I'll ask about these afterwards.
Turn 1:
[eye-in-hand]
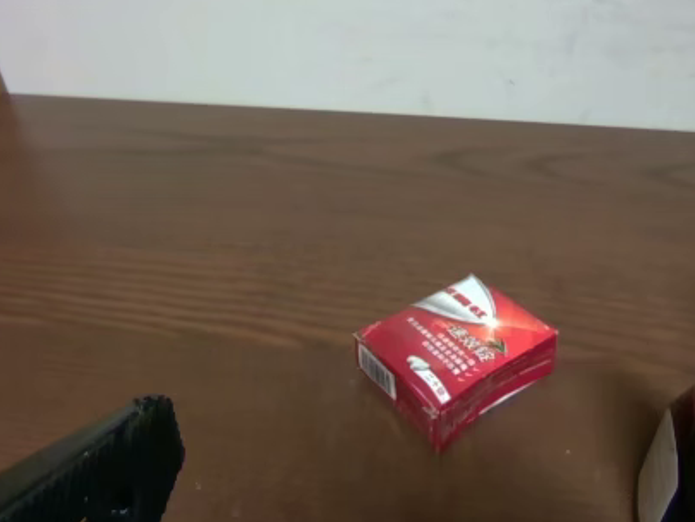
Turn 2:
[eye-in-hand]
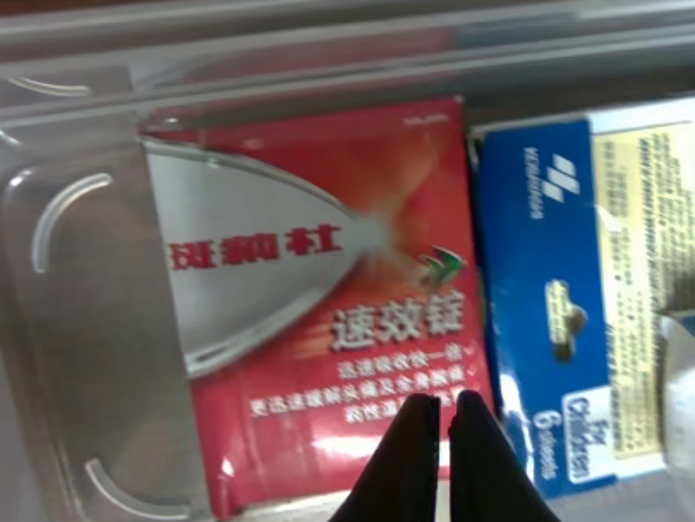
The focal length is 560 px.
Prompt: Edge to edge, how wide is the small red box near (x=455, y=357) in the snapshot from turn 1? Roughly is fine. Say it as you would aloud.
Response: Nine centimetres

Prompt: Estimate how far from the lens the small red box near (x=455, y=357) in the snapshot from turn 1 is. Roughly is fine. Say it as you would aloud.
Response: Twenty-eight centimetres

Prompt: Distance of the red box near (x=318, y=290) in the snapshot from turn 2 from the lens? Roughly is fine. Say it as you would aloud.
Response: Twelve centimetres

